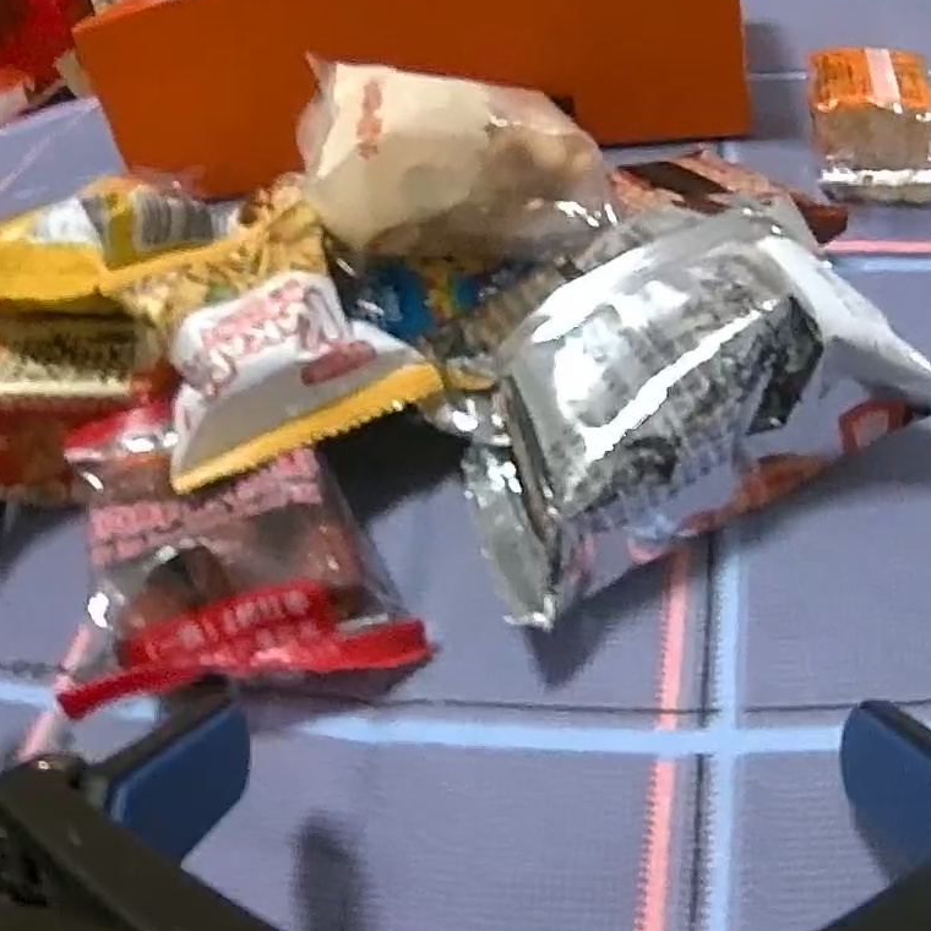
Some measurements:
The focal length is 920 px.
(1) which direction does the silver foil packet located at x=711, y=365 have to move sideways to be centered in the pic?
Solution: left
(2) I need to know whether the silver foil packet is too wide for fingers that open to 7 centimetres. Is it? Answer yes or no.
Solution: Yes.
